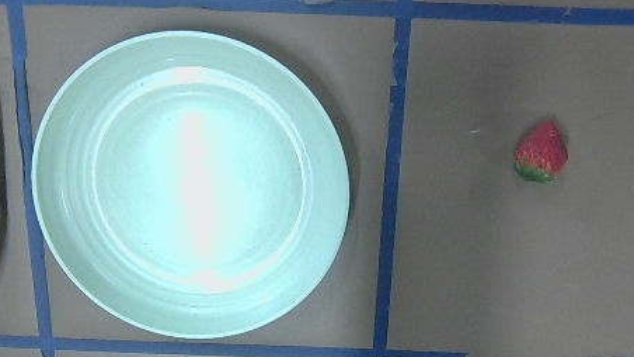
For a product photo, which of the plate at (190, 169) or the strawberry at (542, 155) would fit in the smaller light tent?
the strawberry
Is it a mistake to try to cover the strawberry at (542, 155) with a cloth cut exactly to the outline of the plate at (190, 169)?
no
